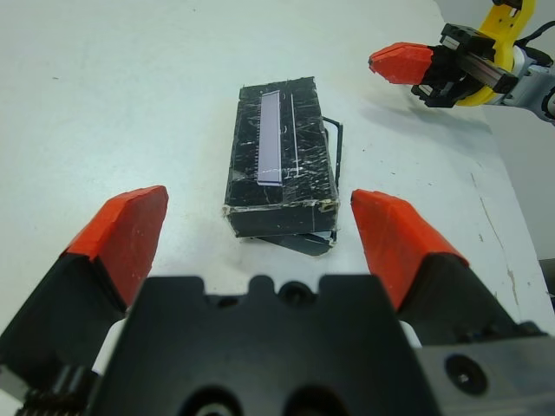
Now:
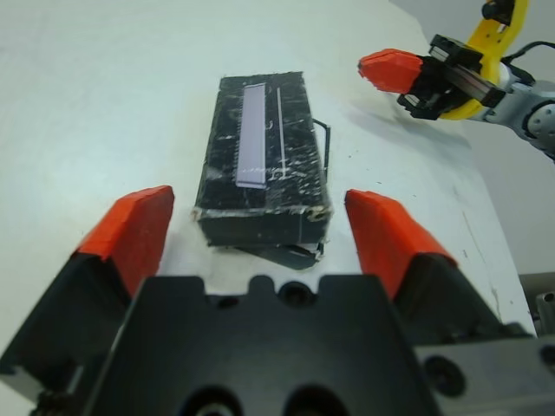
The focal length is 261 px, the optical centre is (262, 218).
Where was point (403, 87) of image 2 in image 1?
[415, 79]
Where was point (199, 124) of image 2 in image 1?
[222, 130]
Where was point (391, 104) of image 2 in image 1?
[405, 95]
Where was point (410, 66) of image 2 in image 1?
[421, 58]
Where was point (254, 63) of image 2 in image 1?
[269, 68]
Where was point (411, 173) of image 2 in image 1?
[426, 162]
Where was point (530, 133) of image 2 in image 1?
[550, 114]
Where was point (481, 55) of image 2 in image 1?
[494, 41]
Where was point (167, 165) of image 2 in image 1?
[197, 169]
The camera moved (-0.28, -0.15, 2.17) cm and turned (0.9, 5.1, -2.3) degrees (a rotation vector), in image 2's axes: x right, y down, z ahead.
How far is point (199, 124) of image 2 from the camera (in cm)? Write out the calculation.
Match in image 1: (222, 130)
Lens distortion: small
Without the rotation = (222, 130) rotated by (-0.9, -5.1, 2.3) degrees = (202, 131)
Shift in y = 131 − 124 = 7 px, too small to triangulate
Depth by eye ≈ 18.9 cm
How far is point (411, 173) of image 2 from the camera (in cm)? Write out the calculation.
Match in image 1: (426, 162)
Lens distortion: small
Without the rotation = (426, 162) rotated by (-0.9, -5.1, 2.3) degrees = (397, 175)
Shift in x = 397 − 411 = -14 px
Pixels from centre = 397 − 262 = 135 px
Depth = (focal length × move right − pixels from centre × move ahead) ÷ shift = (261 × (-0.28) − 135 × 2.17) ÷ (-14) = (-73.08 − 292.95) ÷ (-14) = -366.03 ÷ (-14) = 26.1 cm
